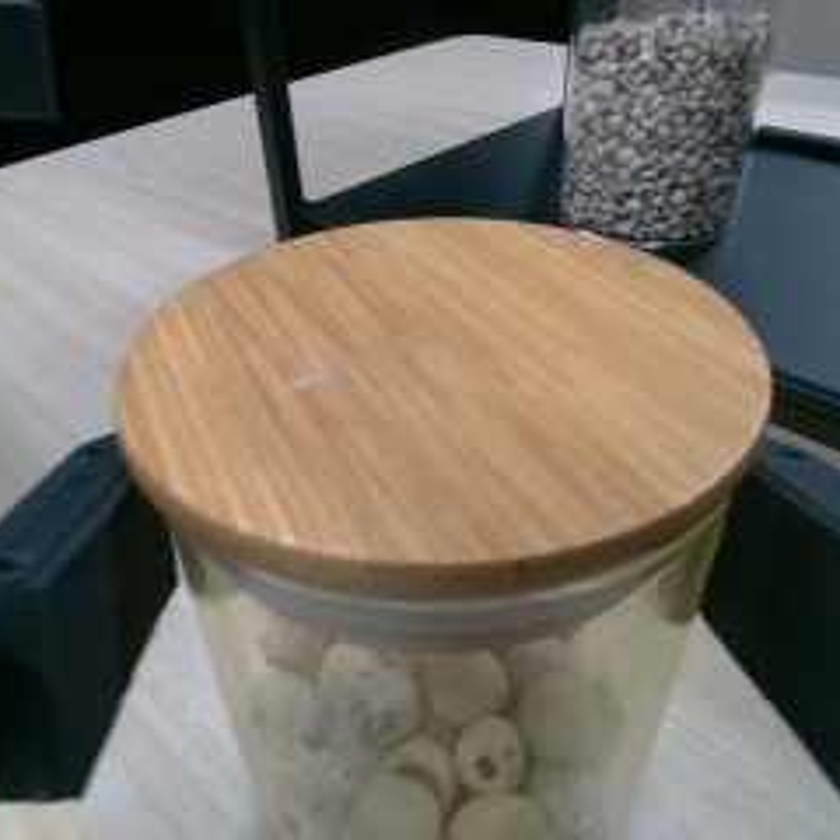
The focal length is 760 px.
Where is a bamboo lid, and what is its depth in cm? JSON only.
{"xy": [442, 404], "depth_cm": 7.5}
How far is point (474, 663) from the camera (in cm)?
6.7
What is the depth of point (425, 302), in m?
0.091
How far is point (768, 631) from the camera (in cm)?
8.4
